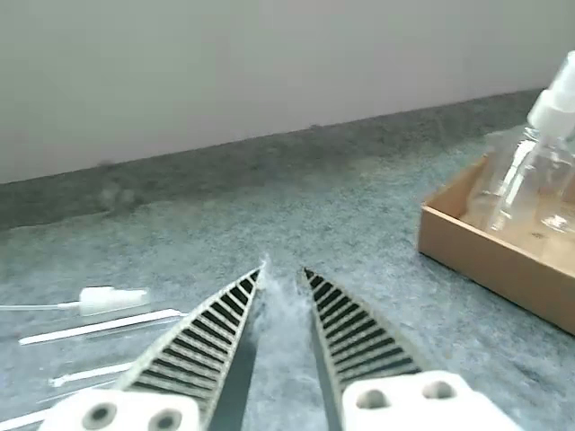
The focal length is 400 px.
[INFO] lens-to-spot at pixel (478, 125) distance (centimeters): 48.3
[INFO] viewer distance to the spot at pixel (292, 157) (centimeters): 43.6
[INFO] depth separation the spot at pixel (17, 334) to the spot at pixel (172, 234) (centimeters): 7.7
